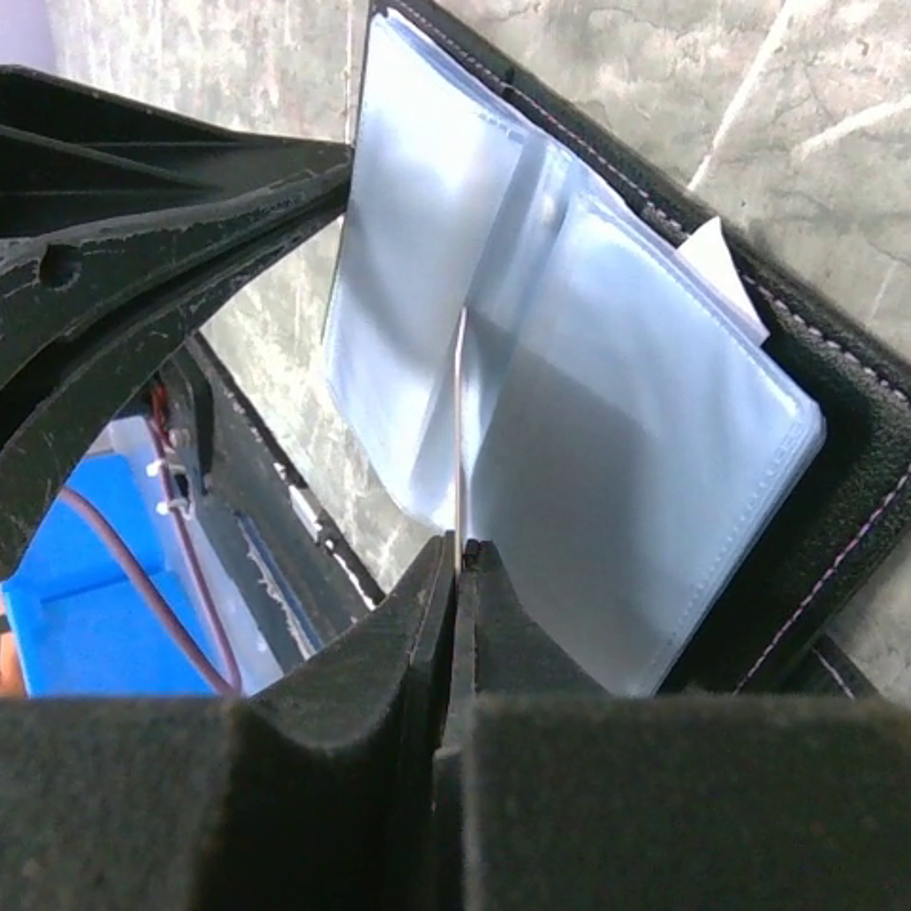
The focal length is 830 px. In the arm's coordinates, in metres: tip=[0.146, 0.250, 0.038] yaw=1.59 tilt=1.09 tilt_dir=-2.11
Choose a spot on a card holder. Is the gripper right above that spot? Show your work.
Card holder: pixel (900, 431)
Going straight down, the gripper lands at: (540, 532)
Error right in the picture ≈ 0.061 m
Error up in the picture ≈ 0.037 m
Picture right, in the arm's axes = (cos(yaw), sin(yaw)) = (cos(1.59), sin(1.59)) = (-0.019, 1.000)
Picture up, in the arm's axes = (-sin(yaw), cos(yaw)) = (-1.000, -0.019)
Move = error right × picture right + error up × picture up = 0.061 × (-0.019, 1.000) + 0.037 × (-1.000, -0.019) = (-0.038, 0.060) m
Goal = tip + move = (0.146, 0.250) + (-0.038, 0.060) = (0.108, 0.310) m
Length of the move = √((-0.038)² + 0.060²) = 0.071 m
Lined up (within 0.02 m)? 0.071 ≥ 0.02, so no
